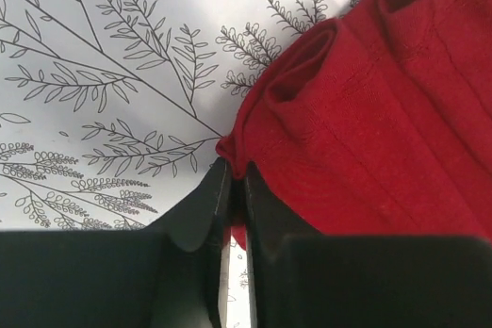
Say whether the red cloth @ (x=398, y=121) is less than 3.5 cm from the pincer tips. nope
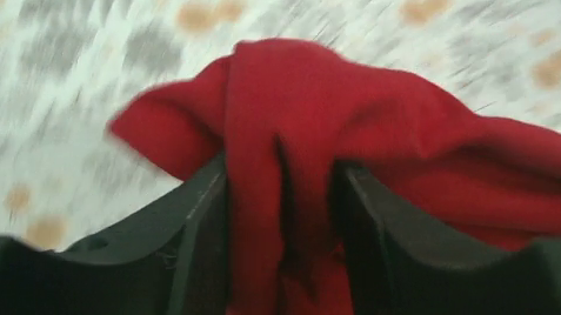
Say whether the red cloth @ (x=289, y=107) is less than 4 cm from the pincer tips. yep
